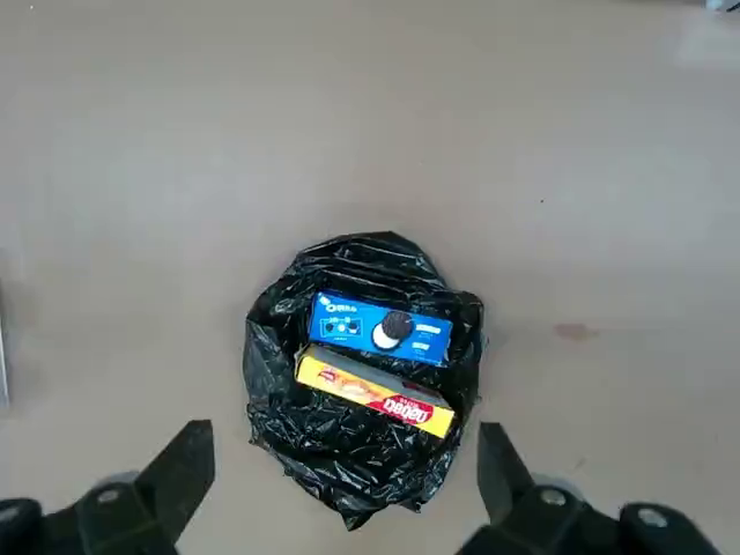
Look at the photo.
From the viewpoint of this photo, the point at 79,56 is twenty-three inches away.
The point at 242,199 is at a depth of twenty-four inches.
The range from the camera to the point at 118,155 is twenty-three inches.
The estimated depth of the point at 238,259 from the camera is twenty-four inches.
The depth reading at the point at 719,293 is twenty-five inches.
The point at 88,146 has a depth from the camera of twenty-three inches.
